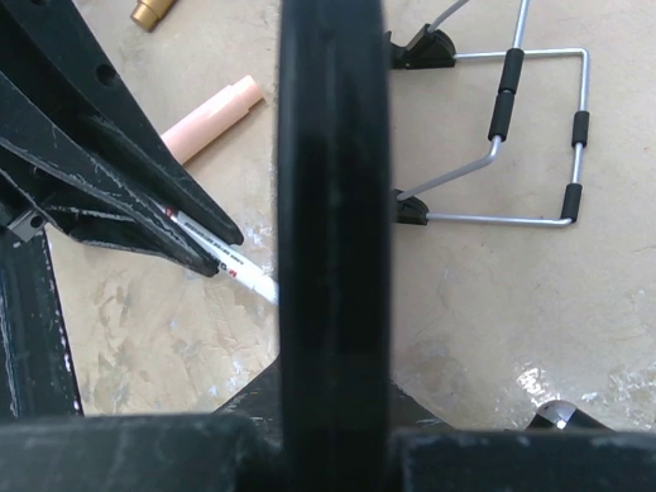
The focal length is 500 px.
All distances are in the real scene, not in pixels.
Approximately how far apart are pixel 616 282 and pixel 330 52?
32.3 centimetres

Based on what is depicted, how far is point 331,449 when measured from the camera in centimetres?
5.2

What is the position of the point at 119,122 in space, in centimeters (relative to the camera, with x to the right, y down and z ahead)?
(-7.9, -4.7, 19.0)

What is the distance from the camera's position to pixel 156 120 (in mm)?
551

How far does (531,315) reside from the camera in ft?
1.061

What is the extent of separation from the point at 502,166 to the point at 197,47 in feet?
1.248

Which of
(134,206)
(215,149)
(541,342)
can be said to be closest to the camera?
(134,206)

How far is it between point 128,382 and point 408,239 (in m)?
0.268

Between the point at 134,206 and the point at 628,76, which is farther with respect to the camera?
the point at 628,76

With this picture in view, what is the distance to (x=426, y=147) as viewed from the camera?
1.334ft

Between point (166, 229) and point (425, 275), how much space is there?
0.217 meters

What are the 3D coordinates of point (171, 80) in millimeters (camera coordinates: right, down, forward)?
(-176, -186, 570)

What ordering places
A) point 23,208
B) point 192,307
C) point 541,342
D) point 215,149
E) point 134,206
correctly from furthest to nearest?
1. point 215,149
2. point 192,307
3. point 541,342
4. point 23,208
5. point 134,206

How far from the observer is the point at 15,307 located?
508mm

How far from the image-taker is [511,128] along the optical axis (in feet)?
1.261

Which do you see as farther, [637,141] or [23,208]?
[637,141]

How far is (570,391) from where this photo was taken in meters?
0.297

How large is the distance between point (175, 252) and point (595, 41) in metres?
0.365

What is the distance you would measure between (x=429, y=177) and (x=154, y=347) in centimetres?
27.2

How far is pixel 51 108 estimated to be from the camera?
0.184m

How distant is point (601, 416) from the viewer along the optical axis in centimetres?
28.6

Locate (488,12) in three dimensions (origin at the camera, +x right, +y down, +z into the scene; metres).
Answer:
(0.140, -0.203, 0.439)

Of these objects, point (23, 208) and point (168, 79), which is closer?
point (23, 208)
